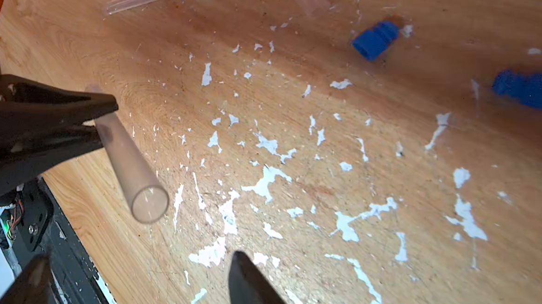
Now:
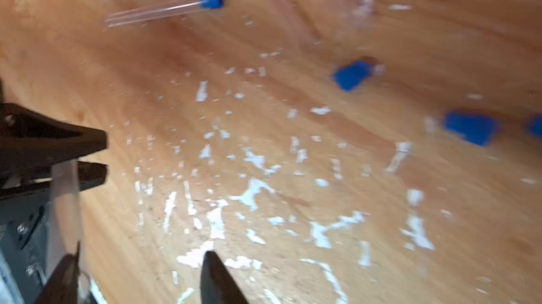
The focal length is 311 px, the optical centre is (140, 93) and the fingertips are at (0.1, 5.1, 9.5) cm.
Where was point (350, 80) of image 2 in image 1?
[374, 46]
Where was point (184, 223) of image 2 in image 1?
[194, 218]
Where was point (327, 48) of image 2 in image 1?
[344, 12]
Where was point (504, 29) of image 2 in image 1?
out of view
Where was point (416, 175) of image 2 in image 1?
[461, 151]
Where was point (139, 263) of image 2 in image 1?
[149, 262]
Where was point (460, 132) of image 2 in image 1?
[517, 97]
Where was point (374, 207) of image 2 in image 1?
[410, 192]
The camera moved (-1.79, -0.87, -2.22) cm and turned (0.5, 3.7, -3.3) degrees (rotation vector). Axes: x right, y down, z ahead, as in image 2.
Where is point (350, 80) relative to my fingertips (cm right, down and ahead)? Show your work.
In image 1: (374, 46)
Lens distortion: small, but non-square pixels can throw off triangulation
Depth by eye ≈ 22.2 cm
Right of the camera = (x − centre x) × depth ÷ focal length = (350 − 140) × 22.2 ÷ 311 = 15.0 cm
Down from the camera = (y − centre y) × depth ÷ focal length = (80 − 93) × 22.2 ÷ 311 = -0.9 cm
From the fingertips = (right, down, depth) − fingertips = (15.0, -0.9, 22.2) − (0.1, 5.1, 9.5) = (14.9, -6.0, 12.7) cm
Would the fingertips close on that exact spot? no
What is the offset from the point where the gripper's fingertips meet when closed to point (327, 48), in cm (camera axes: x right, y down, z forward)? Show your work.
In image 1: (344, 12)
Lens distortion: small, but non-square pixels can throw off triangulation
Depth by eye ≈ 24.1 cm
Right of the camera ≈ 14.5 cm
Down from the camera ≈ -3.2 cm
From the fingertips = (right, down, depth) − fingertips = (14.5, -3.2, 24.1) − (0.1, 5.1, 9.5) = (14.4, -8.3, 14.6) cm
Would the fingertips close on that exact spot? no
